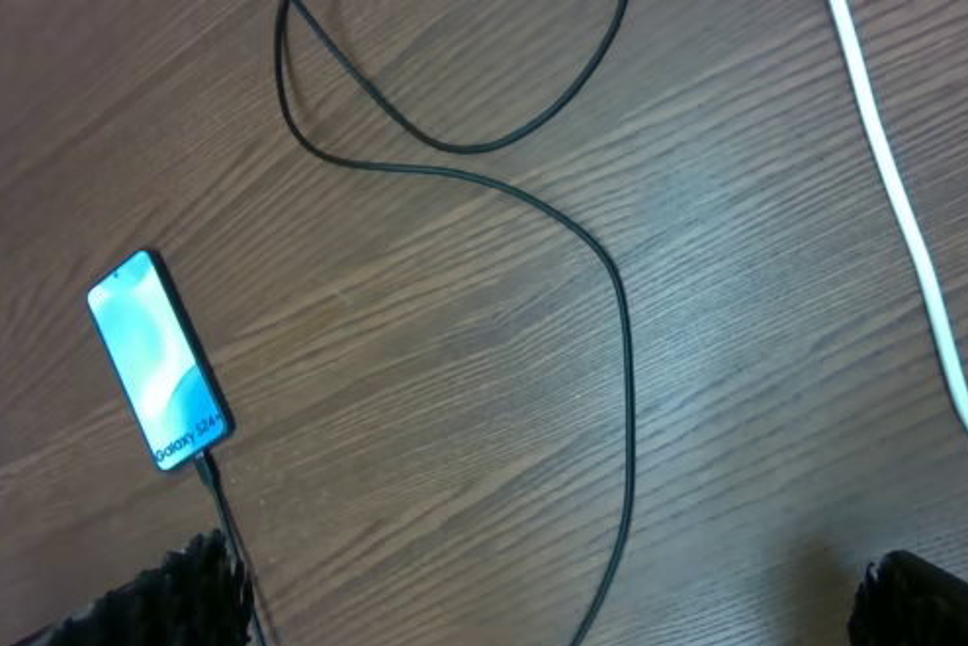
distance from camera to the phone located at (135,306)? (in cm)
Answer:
The camera is 47.7 cm from the phone located at (135,306).
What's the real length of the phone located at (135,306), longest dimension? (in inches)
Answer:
Maybe 6.2 in.
